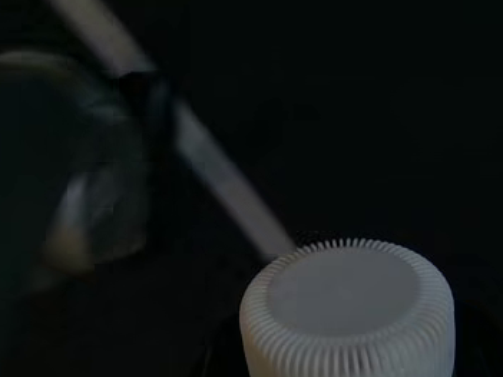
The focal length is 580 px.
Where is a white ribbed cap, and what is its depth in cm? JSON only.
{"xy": [346, 320], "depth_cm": 7.3}
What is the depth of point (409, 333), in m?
0.071
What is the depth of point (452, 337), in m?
0.076
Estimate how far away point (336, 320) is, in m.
0.074
